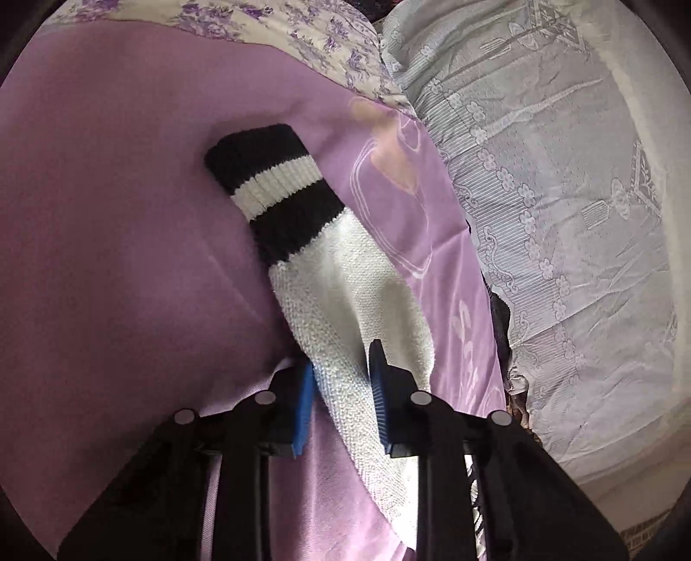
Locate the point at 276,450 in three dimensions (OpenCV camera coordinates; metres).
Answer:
(-0.018, 0.045, 0.060)

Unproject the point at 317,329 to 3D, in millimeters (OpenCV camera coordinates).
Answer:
(-12, 20, 115)

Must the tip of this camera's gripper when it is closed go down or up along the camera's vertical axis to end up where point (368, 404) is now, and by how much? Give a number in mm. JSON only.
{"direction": "down", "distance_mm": 25}

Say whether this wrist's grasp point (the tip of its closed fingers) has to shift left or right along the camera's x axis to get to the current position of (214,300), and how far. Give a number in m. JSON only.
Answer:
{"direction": "left", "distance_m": 0.048}

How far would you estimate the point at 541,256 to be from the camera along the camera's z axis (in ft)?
1.60

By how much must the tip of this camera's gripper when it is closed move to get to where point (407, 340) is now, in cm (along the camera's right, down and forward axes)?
(4.1, 0.1, 3.2)

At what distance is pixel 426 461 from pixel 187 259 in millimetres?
100

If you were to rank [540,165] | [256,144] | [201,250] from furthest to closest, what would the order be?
[540,165], [256,144], [201,250]

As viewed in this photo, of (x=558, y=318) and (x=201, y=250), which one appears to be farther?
(x=558, y=318)

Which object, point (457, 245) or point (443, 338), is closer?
point (443, 338)

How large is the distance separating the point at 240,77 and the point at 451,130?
53.9 centimetres

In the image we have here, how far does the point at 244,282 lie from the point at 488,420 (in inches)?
4.07

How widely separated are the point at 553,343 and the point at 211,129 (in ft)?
2.48

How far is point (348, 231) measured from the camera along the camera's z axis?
150mm

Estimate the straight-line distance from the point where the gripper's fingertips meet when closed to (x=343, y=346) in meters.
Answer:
0.01

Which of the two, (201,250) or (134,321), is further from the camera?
(201,250)

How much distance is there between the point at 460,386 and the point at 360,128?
31.9 centimetres

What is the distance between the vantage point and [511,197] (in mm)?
489

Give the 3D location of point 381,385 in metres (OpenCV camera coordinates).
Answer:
(0.013, 0.036, 0.088)

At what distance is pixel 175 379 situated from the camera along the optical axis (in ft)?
0.24

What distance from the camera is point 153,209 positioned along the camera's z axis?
8.0 centimetres

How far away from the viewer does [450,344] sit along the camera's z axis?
0.28 m

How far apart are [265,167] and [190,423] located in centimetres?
11.2

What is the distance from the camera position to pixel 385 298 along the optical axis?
0.16 meters

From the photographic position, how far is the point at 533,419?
0.53m

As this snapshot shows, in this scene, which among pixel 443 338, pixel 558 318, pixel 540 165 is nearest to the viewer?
pixel 443 338

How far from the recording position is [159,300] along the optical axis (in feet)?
0.25
